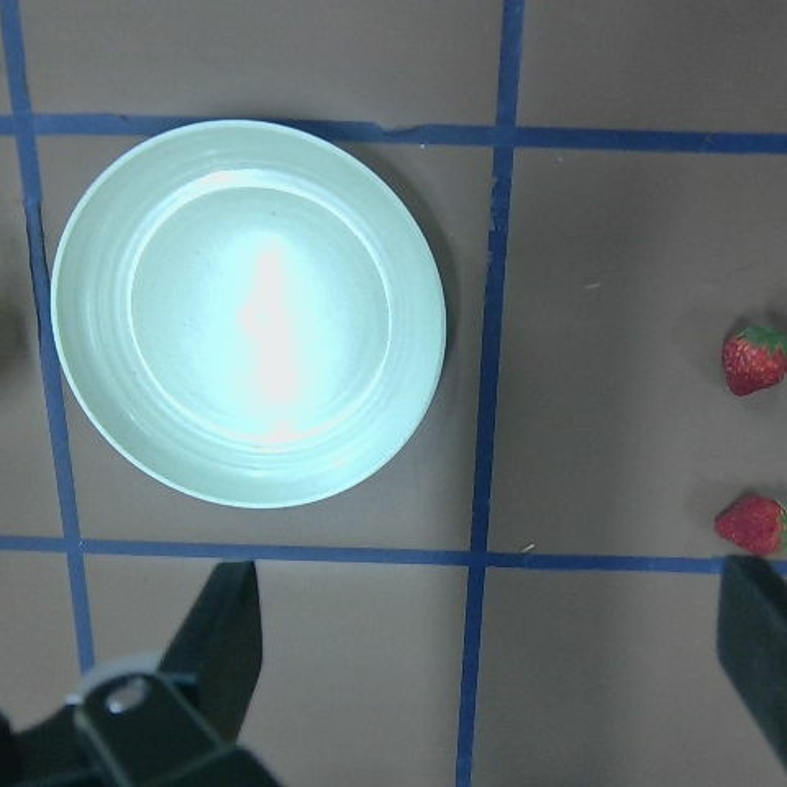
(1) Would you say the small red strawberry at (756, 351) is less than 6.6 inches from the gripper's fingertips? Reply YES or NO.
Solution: NO
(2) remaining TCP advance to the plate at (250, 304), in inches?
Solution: about 9.8 inches
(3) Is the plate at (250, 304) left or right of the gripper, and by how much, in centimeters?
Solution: left 11.2 centimeters
